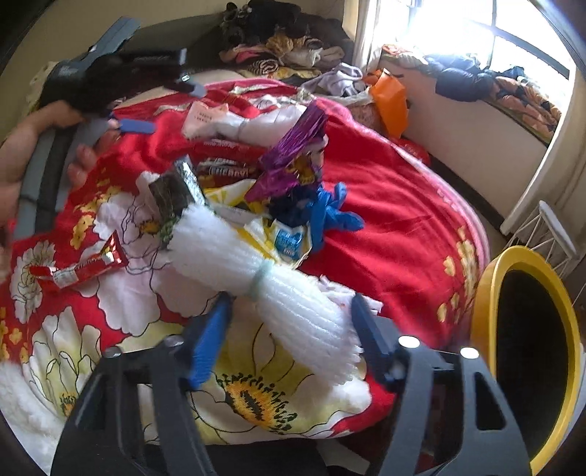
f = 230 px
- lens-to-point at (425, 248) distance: 17.4 cm.
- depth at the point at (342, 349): 9.8 cm.
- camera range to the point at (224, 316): 9.8 cm.
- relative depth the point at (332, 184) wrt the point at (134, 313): 10.8 cm.
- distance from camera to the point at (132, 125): 19.8 cm.
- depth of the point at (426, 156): 121.9 cm.
